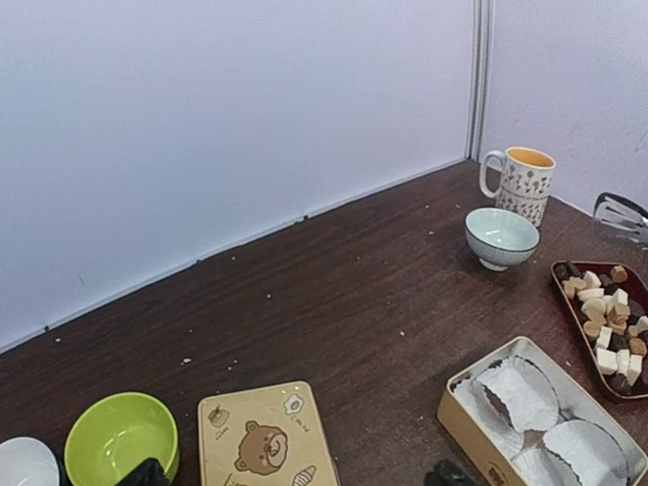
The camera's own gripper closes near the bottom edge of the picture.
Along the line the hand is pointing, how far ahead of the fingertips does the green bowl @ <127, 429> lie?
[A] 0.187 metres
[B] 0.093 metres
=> [A]
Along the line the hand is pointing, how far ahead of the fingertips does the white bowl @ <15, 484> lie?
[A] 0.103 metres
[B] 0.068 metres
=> [A]
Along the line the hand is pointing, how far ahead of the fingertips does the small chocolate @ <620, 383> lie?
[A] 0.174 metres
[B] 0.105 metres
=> [A]
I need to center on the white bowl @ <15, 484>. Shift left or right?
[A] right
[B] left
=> [B]
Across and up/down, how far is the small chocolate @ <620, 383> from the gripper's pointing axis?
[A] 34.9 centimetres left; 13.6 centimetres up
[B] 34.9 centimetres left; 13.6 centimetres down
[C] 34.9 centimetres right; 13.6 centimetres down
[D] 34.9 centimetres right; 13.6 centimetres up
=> [C]
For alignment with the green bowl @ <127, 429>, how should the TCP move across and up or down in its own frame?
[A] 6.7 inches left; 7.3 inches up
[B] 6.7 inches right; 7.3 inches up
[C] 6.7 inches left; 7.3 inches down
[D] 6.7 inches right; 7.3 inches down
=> [C]
